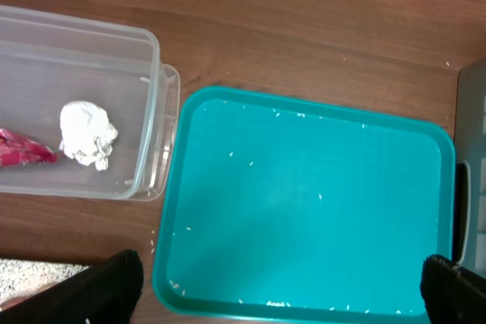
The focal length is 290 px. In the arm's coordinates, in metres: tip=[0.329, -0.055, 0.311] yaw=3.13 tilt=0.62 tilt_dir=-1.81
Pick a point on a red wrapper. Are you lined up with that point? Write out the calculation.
Red wrapper: pixel (16, 151)
Where the gripper would land, going straight down: (244, 218)
Offset right in the picture ≈ -0.274 m
Offset up in the picture ≈ 0.077 m
Picture right, in the arm's axes = (cos(yaw), sin(yaw)) = (cos(3.13), sin(3.13)) = (-1.000, 0.012)
Picture up, in the arm's axes = (-sin(yaw), cos(yaw)) = (-0.012, -1.000)
Move = offset right * picture right + offset up * picture up = -0.274 * (-1.000, 0.012) + 0.077 * (-0.012, -1.000) = (0.273, -0.080) m
Target = tip + move = (0.329, -0.055) + (0.273, -0.080) = (0.602, -0.135) m
Distance to move = sqrt(0.273^2 + (-0.080)^2) = 0.284 m
Lined up (within 0.02 m)? 0.284 >= 0.02, so no
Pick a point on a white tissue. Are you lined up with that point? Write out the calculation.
White tissue: pixel (88, 130)
Where the gripper would land, going straight down: (244, 218)
Offset right in the picture ≈ -0.192 m
Offset up in the picture ≈ 0.104 m
Picture right, in the arm's axes = (cos(yaw), sin(yaw)) = (cos(3.13), sin(3.13)) = (-1.000, 0.012)
Picture up, in the arm's axes = (-sin(yaw), cos(yaw)) = (-0.012, -1.000)
Move = offset right * picture right + offset up * picture up = -0.192 * (-1.000, 0.012) + 0.104 * (-0.012, -1.000) = (0.191, -0.106) m
Target = tip + move = (0.329, -0.055) + (0.191, -0.106) = (0.520, -0.161) m
Distance to move = sqrt(0.191^2 + (-0.106)^2) = 0.218 m
Lined up (within 0.02 m)? 0.218 >= 0.02, so no
